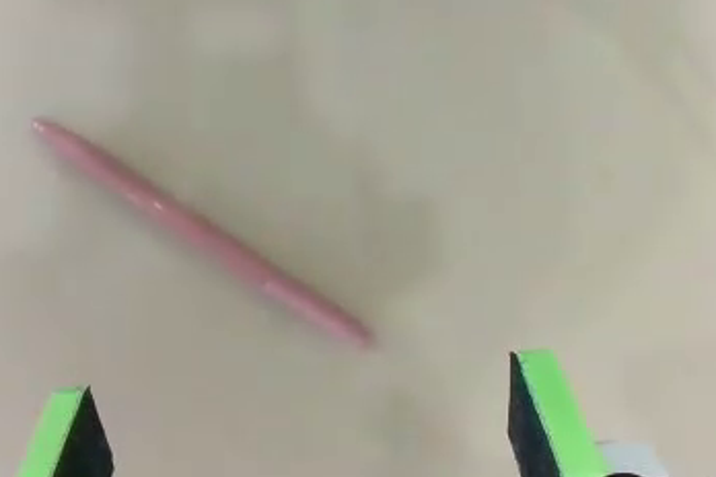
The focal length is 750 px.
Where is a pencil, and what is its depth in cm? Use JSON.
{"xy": [68, 144], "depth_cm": 25.0}
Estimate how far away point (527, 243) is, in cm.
27.6
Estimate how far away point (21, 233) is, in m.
0.255
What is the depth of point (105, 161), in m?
0.253
